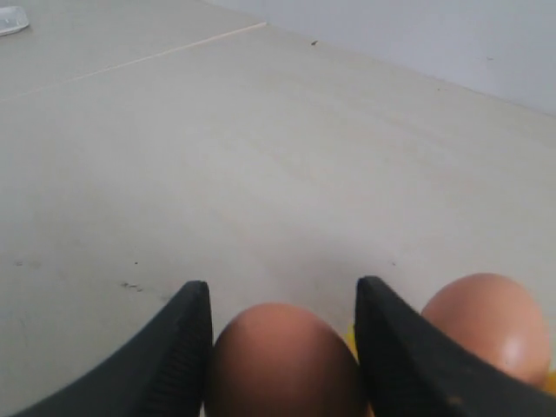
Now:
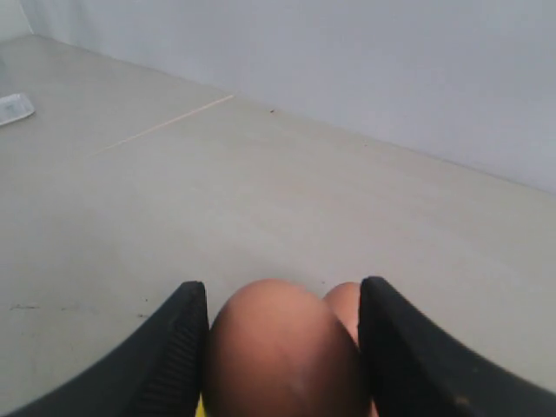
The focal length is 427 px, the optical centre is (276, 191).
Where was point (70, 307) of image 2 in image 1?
[31, 261]
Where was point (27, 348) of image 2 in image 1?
out of view
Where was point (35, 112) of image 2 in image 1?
[29, 26]
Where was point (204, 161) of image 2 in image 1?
[226, 92]
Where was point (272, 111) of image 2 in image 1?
[313, 43]
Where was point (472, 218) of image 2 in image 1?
out of view
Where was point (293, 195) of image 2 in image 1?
[343, 143]
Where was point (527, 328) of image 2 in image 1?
out of view
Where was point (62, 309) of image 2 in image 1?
[20, 263]
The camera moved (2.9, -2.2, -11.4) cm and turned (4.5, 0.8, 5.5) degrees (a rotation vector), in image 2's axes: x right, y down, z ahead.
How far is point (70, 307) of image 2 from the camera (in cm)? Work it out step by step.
Same point in image 1: (31, 261)
Lens distortion: small
With the camera's turn undone = (31, 261) rotated by (-4.5, -0.8, -5.5) degrees = (28, 321)
Disparity in x = 28 - 70 = -42 px
Pixels from centre = 28 - 276 = -248 px
Depth = (focal length * move right - pixels from centre * move ahead) / disparity = (427 * 2.9 - (-248) * (-11.4)) / (-42) = (1238.3 - 2827.2) / (-42) = -1588.9 / (-42) = 37.8 cm
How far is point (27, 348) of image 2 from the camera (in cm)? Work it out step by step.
Same point in image 1: out of view, so can't triangulate
Estimated depth: about 34.5 cm
